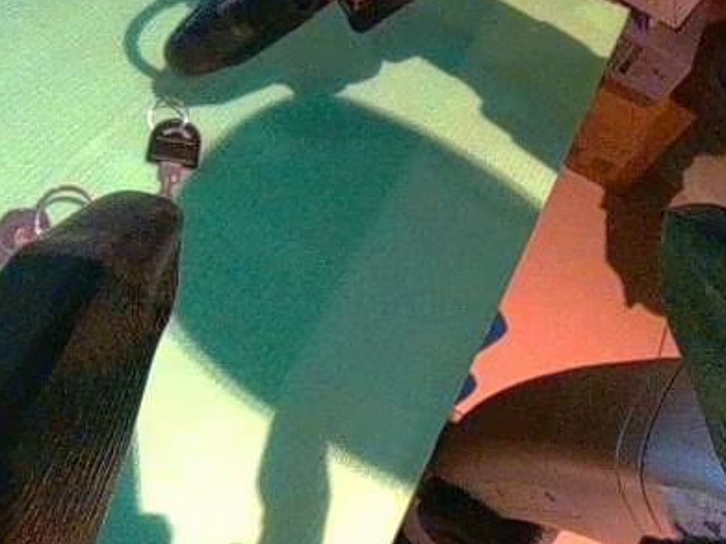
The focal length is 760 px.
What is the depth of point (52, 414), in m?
0.065
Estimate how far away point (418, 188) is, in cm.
32.3
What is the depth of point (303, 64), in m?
0.342
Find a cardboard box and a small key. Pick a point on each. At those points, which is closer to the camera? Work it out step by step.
Cardboard box: at (628, 129), depth: about 100.9 cm
Small key: at (173, 147), depth: about 29.3 cm
Depths: 29.3 < 100.9
Closer to the camera: small key
